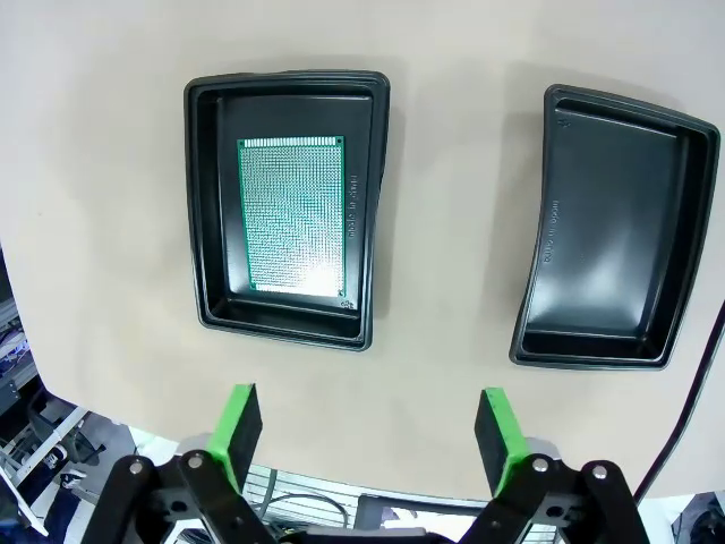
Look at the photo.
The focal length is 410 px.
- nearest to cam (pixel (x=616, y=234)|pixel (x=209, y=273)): pixel (x=616, y=234)
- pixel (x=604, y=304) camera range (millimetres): 274
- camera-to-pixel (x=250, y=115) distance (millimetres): 267
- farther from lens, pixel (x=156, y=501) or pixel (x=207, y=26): pixel (x=207, y=26)
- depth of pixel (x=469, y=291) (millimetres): 291
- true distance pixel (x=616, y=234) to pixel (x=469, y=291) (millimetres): 120
